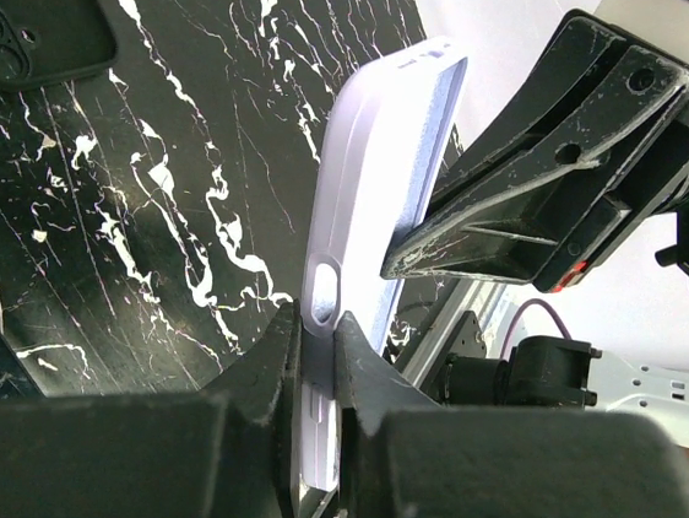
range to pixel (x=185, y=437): 1.6 inches.
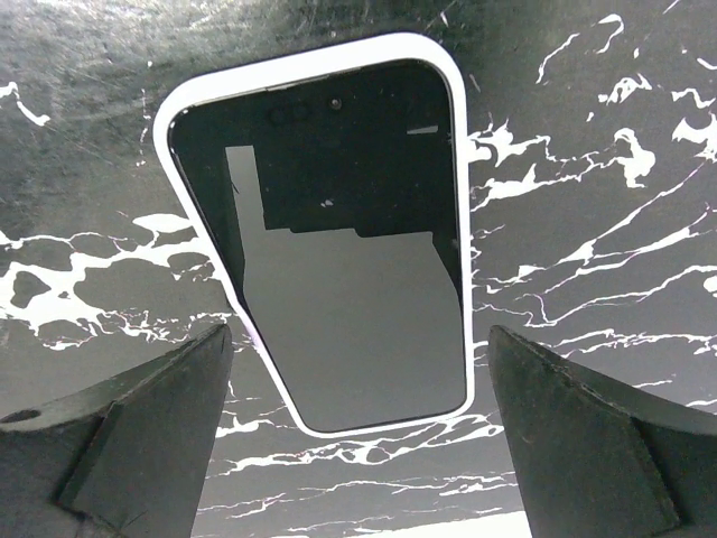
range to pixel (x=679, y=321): 7.3 inches.
